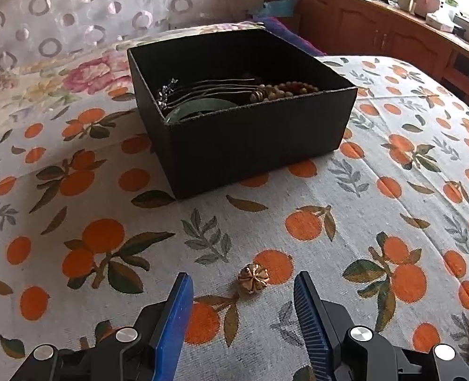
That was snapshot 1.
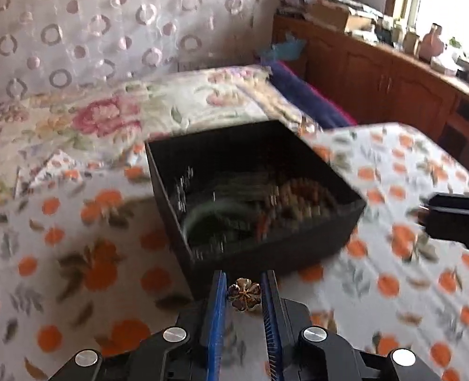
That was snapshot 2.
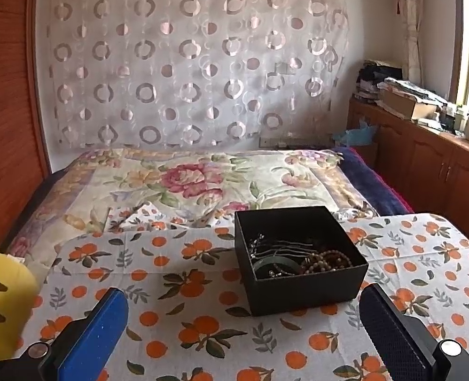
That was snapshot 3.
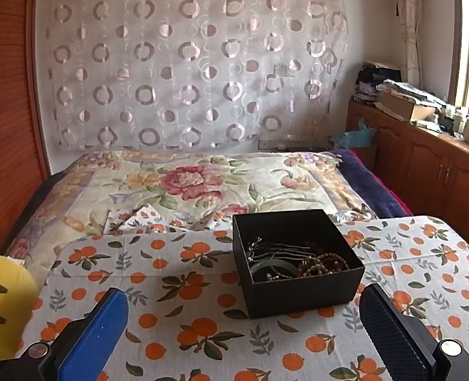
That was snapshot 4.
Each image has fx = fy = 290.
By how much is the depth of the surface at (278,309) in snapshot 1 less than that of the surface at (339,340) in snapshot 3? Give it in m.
0.124 m
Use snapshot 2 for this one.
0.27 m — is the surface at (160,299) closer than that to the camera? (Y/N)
Y
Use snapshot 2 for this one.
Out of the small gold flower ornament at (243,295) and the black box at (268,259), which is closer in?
the small gold flower ornament
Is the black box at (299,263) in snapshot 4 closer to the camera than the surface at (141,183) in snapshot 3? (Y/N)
Y
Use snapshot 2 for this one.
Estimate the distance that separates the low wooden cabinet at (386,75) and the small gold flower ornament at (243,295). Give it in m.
1.553 m
